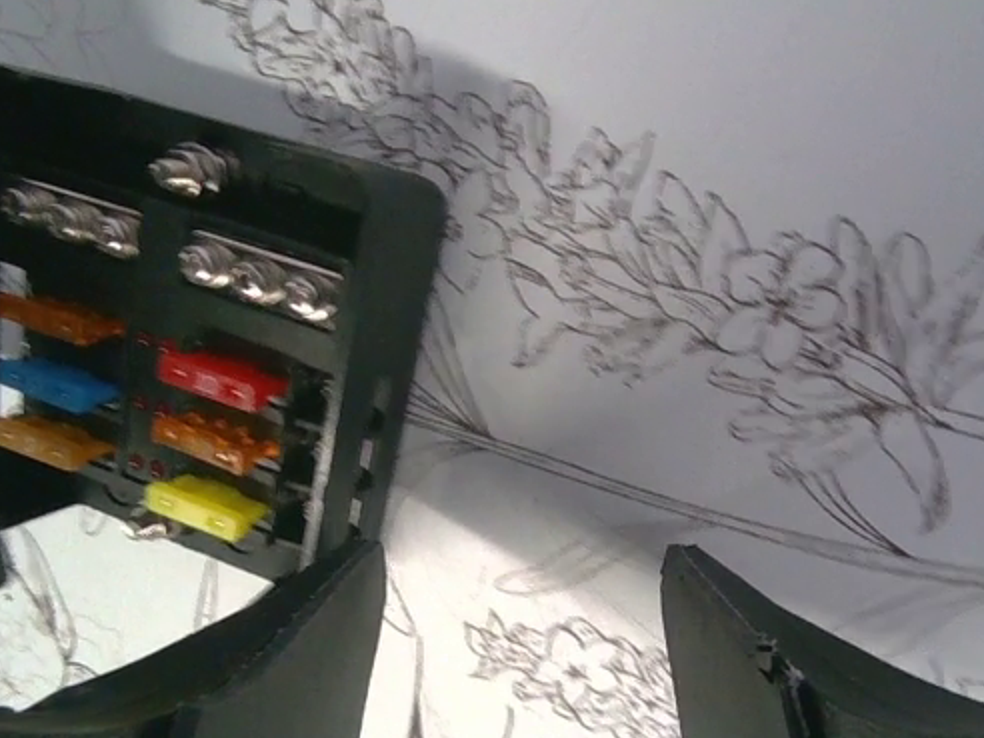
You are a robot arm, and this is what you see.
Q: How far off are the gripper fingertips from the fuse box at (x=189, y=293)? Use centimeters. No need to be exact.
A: I'd put it at 7 cm.
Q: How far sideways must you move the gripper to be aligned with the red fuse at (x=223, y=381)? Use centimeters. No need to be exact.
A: Roughly 5 cm left for the red fuse at (x=223, y=381).
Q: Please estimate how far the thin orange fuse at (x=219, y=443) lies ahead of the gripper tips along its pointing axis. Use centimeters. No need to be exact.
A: About 1 cm, forward only.
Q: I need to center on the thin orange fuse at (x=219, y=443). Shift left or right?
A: Hmm, left.
